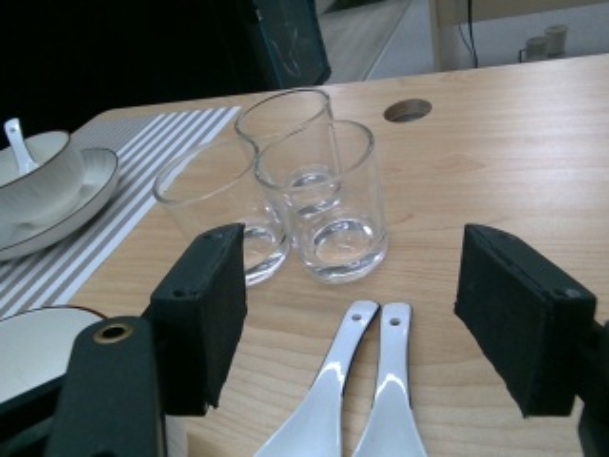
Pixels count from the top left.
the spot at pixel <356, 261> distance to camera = 266 mm.
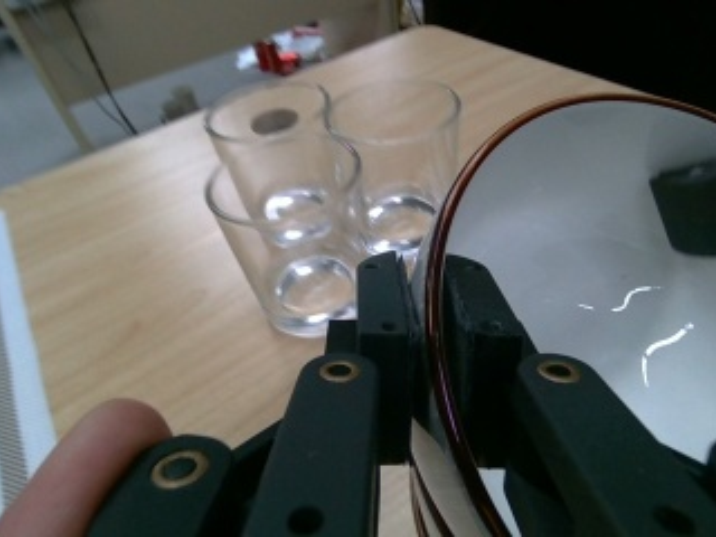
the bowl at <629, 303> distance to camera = 130 mm.
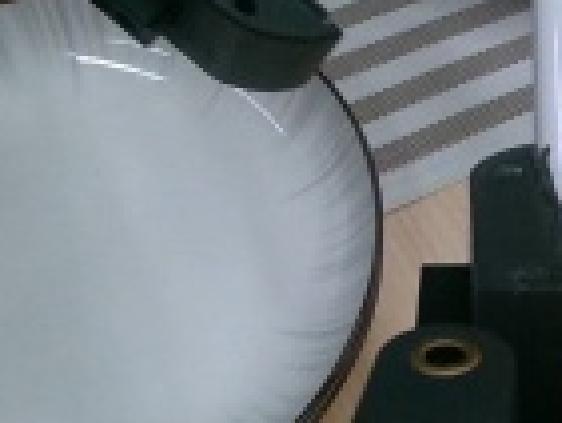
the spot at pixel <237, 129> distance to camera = 298 mm.
